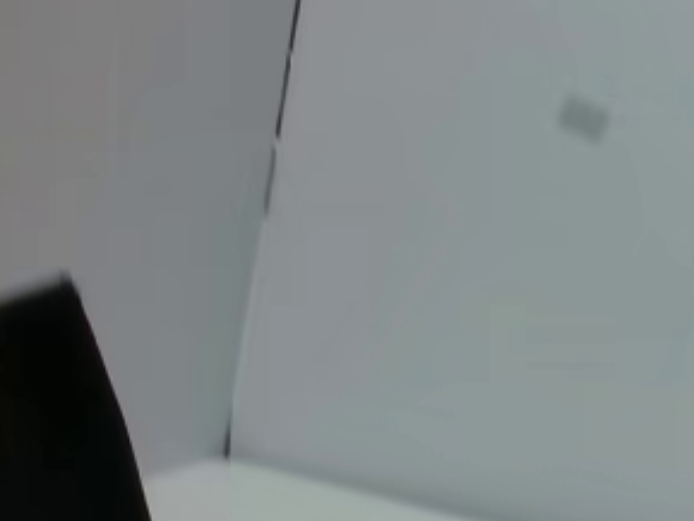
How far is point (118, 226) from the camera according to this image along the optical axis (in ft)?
2.648

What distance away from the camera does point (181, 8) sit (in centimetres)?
82.2

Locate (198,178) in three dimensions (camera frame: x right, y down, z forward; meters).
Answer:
(-0.087, -0.048, 0.876)

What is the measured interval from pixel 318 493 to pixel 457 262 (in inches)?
6.82

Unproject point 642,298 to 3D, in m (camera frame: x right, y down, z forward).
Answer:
(0.186, 0.024, 0.915)

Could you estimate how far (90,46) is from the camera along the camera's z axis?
0.747m

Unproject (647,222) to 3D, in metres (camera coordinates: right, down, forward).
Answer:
(0.188, -0.024, 0.912)

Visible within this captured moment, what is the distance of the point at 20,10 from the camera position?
0.690 m

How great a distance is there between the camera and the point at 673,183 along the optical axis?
2.975 feet

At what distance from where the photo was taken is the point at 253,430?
979 mm

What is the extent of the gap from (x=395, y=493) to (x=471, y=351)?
10.9cm

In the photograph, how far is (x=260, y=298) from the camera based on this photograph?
97.5cm

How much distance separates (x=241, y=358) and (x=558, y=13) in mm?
307

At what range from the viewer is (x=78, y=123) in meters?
0.749

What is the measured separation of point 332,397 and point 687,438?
23.3 cm

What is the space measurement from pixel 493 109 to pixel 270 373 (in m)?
0.228

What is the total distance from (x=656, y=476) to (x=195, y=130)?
0.358 metres

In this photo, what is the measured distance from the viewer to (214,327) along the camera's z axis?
936mm
